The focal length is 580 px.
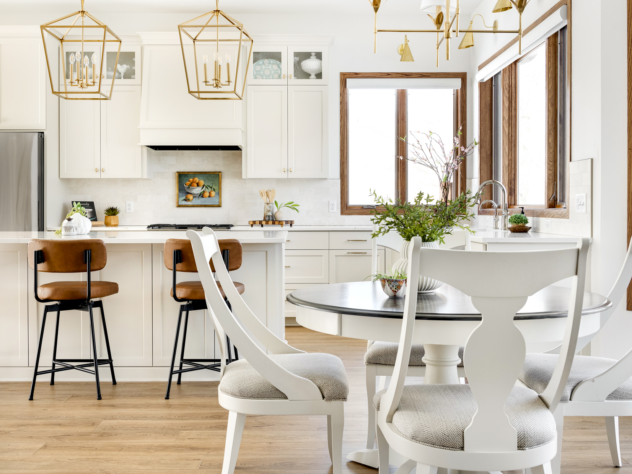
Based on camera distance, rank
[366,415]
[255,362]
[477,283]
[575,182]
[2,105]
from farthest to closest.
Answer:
[2,105] > [575,182] > [366,415] > [255,362] > [477,283]

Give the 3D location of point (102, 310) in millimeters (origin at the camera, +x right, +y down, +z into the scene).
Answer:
(-1205, 416, 3292)

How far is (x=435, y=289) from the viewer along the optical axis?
2.16 metres

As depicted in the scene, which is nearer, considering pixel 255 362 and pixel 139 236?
pixel 255 362

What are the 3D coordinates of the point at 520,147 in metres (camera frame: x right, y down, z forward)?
(1.65, -0.72, 4.74)

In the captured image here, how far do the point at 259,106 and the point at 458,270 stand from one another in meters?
4.32

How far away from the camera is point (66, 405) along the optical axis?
302 centimetres

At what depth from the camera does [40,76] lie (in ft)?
16.8

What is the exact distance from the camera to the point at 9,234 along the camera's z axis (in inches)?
152

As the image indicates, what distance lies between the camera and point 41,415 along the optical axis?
2.86 metres

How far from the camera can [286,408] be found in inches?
72.3

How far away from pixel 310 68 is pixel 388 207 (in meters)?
3.74

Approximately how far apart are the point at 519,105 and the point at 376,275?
3168mm

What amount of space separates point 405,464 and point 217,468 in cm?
74

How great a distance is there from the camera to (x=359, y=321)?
165 cm

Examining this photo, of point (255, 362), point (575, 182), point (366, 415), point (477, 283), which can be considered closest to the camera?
point (477, 283)

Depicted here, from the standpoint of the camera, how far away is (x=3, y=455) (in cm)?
238

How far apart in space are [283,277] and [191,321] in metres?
0.61

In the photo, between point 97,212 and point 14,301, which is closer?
point 14,301

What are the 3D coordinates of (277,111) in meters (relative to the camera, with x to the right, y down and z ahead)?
(-0.36, -1.17, 5.38)

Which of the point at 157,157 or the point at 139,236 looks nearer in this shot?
the point at 139,236

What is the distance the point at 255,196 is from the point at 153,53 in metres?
1.63

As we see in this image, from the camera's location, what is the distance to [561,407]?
5.80ft
